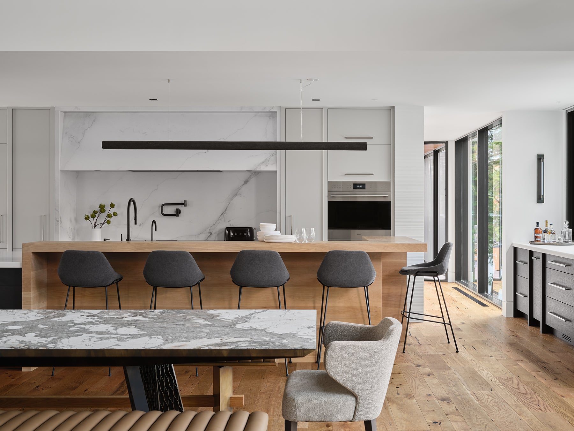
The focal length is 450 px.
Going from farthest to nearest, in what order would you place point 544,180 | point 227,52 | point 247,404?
1. point 544,180
2. point 227,52
3. point 247,404

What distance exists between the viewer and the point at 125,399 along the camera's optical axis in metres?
2.16

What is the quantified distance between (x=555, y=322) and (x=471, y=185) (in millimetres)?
3051

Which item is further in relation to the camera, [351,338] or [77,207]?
[77,207]

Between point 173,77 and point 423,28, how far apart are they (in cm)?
217

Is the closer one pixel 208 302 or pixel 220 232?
pixel 208 302

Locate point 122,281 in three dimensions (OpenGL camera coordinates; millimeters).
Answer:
(-1407, -561, -3877)

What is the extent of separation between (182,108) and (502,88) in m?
3.46

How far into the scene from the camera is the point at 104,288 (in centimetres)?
386

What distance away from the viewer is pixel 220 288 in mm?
3855

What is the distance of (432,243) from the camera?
310 inches

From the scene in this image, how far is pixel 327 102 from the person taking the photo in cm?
512

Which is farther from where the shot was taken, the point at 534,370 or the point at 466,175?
the point at 466,175

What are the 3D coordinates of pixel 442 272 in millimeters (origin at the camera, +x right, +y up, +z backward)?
(1363, -503, -3980)

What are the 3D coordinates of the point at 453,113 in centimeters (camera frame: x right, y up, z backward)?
(206, 126, -561)

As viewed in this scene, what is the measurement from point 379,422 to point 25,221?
4.71 meters

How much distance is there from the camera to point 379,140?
5.35 m

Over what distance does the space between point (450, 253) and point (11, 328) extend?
343cm

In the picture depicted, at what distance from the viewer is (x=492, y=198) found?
20.5 feet

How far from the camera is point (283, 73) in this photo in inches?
157

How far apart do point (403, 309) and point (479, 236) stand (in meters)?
3.09

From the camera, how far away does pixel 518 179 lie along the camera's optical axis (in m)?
5.36

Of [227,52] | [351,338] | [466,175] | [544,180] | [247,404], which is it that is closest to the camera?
[351,338]
